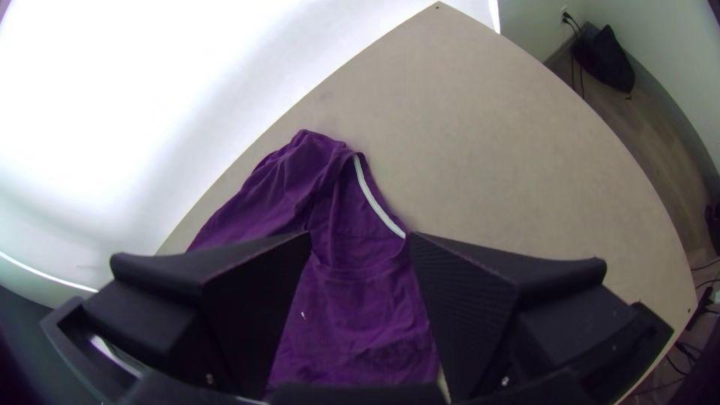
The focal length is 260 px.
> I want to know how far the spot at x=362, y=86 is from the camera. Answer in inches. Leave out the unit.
16.9
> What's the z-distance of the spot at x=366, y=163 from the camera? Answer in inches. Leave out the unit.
14.7
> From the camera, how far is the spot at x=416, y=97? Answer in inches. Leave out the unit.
14.7
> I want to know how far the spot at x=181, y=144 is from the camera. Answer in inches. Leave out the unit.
18.8
